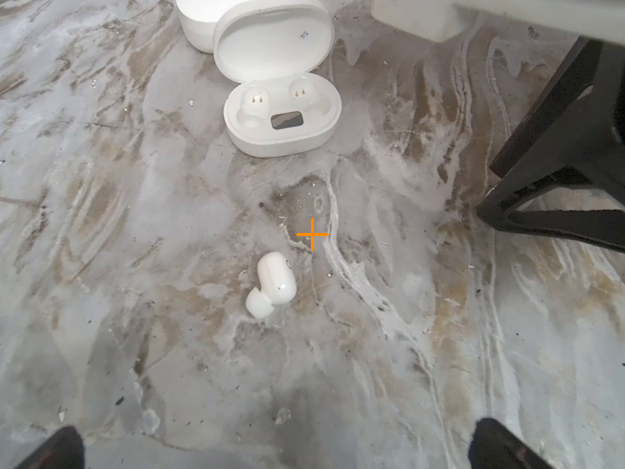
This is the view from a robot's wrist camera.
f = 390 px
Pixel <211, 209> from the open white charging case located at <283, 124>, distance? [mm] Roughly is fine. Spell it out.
fifty-two millimetres
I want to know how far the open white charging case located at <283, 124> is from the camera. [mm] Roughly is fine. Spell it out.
one hundred ninety millimetres
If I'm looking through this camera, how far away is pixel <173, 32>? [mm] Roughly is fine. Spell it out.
two hundred thirty-four millimetres
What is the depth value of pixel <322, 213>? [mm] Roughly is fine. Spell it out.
one hundred ninety-three millimetres
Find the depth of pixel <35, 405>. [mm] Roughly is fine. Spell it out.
one hundred forty-nine millimetres
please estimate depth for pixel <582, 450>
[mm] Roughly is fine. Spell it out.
one hundred sixty-three millimetres
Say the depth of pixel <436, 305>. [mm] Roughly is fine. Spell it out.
one hundred eighty millimetres
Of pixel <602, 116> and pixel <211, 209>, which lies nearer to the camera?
pixel <602, 116>
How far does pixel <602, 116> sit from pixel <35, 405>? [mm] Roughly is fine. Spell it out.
two hundred fourteen millimetres
